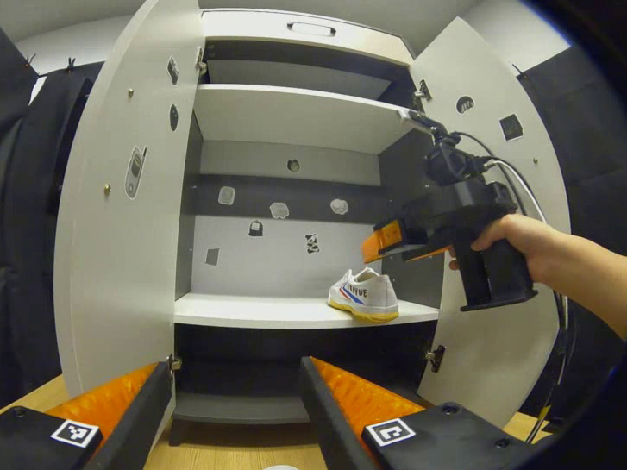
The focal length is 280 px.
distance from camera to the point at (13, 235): 463 mm
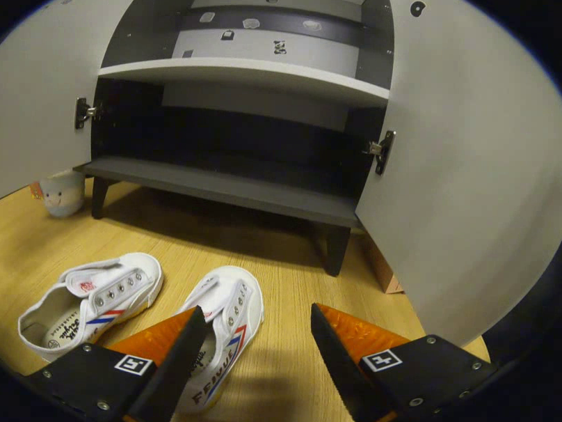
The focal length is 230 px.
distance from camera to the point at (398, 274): 187 mm
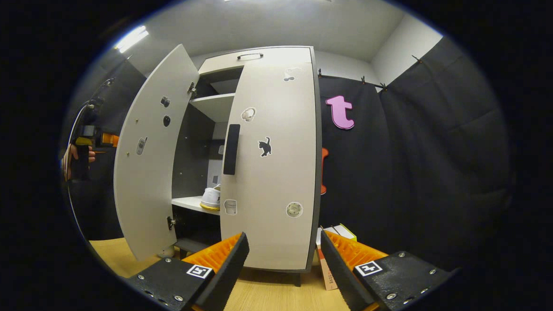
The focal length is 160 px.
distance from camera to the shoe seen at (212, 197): 396 mm
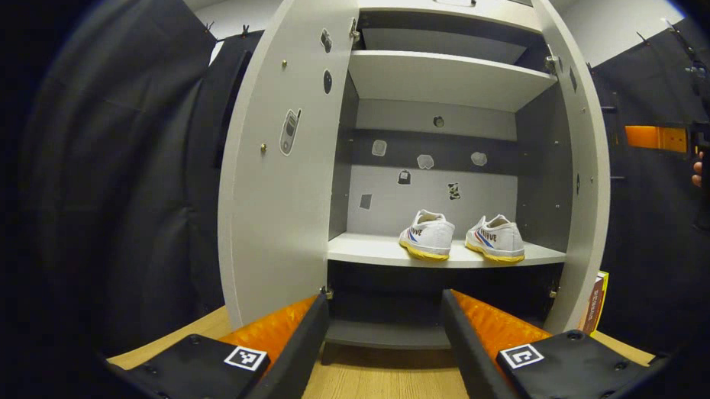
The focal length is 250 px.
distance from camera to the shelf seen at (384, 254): 433 mm
